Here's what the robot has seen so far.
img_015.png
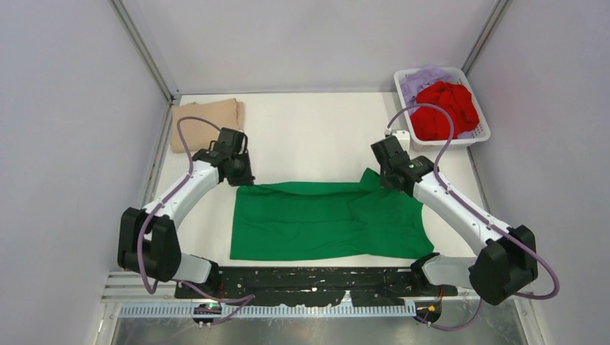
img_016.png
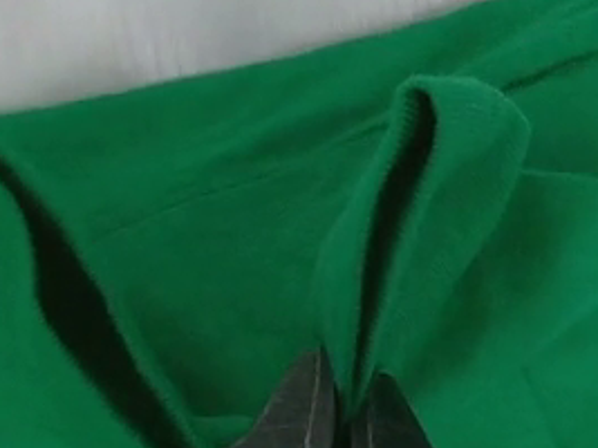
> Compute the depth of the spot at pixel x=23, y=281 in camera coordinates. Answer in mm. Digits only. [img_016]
250
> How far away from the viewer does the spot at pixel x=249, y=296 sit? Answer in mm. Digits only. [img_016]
263
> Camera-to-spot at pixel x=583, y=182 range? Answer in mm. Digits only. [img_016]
251
